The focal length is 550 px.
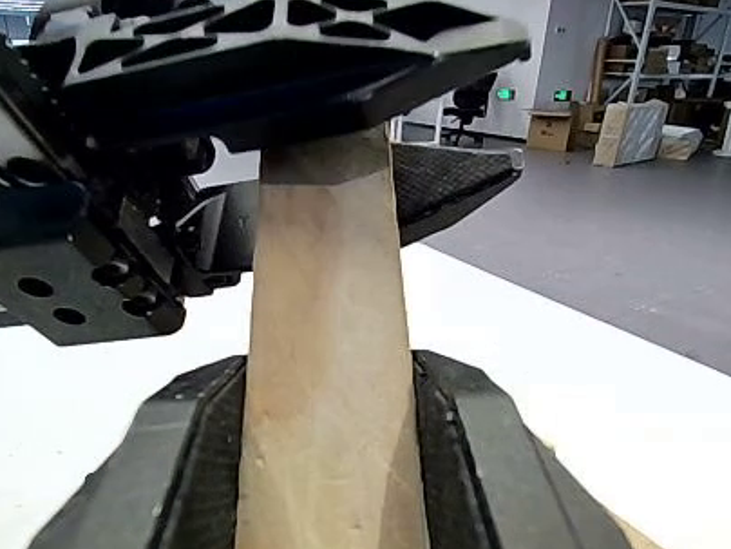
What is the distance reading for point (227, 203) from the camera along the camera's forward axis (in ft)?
0.483

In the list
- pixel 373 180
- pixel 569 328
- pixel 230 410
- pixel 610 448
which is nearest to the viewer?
pixel 230 410

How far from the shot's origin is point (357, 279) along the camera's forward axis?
10.0 centimetres

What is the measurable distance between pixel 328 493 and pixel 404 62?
6.7cm

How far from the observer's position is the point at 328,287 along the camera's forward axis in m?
0.099

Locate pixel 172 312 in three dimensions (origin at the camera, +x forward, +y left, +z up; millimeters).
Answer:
(119, 43, -8)

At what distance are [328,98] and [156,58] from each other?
0.099ft

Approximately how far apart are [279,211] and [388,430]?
1.89 inches

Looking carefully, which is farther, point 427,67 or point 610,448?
point 610,448

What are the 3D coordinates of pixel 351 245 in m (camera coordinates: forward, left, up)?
(0.104, 0.003, 0.005)

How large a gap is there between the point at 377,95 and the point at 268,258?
3.3 cm

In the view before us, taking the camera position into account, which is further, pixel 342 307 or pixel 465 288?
pixel 465 288

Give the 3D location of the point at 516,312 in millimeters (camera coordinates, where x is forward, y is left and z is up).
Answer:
(525, -139, -37)

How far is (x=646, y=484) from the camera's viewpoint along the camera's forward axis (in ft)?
1.024

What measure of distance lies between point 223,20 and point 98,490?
0.076 metres

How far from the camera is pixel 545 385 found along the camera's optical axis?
40.8cm

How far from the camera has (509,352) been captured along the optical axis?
0.452 m

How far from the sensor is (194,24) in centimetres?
9.7

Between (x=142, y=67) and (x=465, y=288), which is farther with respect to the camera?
(x=465, y=288)

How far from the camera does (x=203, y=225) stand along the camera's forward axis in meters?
0.141

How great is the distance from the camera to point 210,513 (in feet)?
0.212

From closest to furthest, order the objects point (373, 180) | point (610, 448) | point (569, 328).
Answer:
point (373, 180)
point (610, 448)
point (569, 328)
